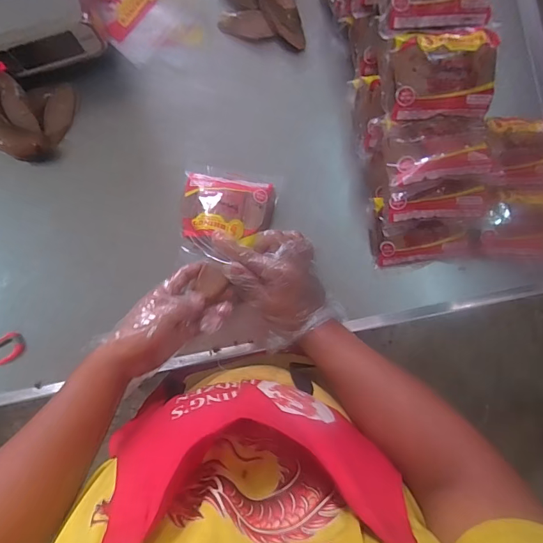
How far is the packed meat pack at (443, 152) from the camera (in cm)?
48.9
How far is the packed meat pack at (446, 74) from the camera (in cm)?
47.1
